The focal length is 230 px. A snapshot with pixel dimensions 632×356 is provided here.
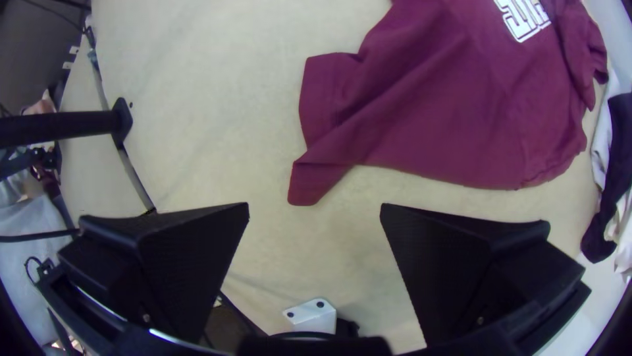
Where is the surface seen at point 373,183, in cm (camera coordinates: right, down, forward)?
(4.5, 2.6, 17.4)

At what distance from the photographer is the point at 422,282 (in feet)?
0.228

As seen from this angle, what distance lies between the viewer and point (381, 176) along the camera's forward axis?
6.80 inches

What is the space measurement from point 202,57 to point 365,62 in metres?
0.147

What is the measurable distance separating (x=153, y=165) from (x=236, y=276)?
0.493ft

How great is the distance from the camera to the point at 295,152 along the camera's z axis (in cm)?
17.9

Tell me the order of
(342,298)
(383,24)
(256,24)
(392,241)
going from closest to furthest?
(392,241) → (383,24) → (256,24) → (342,298)

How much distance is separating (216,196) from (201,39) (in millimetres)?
150

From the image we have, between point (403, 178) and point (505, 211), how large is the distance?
127mm

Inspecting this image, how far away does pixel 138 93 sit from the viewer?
19.4cm

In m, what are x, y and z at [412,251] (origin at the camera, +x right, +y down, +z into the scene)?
(0.039, 0.041, 0.079)

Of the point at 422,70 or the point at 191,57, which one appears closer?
the point at 422,70

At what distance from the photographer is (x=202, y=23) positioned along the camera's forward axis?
0.572ft

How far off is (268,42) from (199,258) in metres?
0.165

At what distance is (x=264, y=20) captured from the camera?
168 mm

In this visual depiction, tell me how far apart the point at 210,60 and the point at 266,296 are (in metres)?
0.244

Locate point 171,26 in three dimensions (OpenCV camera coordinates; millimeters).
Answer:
(-156, -134, 179)

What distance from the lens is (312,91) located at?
15.2 centimetres

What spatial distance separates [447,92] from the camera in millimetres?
151

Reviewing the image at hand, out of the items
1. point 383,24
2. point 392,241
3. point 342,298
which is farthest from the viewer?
point 342,298

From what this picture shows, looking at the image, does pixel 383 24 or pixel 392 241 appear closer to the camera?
pixel 392 241

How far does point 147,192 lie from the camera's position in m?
0.207

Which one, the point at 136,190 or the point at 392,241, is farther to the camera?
the point at 136,190
